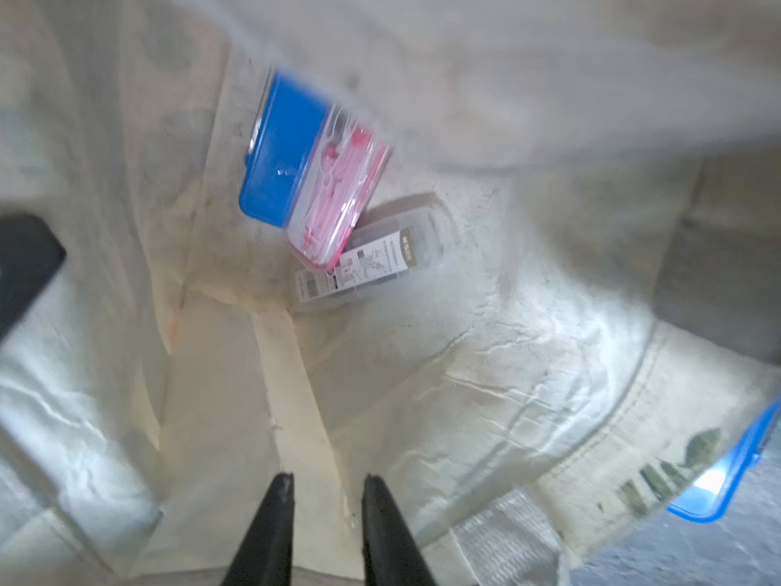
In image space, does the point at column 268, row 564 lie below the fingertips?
Yes
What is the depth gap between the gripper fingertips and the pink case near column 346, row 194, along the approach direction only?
178 mm
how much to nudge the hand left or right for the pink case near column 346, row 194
Right by 3 mm
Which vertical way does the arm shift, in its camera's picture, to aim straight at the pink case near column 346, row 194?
Up
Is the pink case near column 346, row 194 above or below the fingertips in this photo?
Above
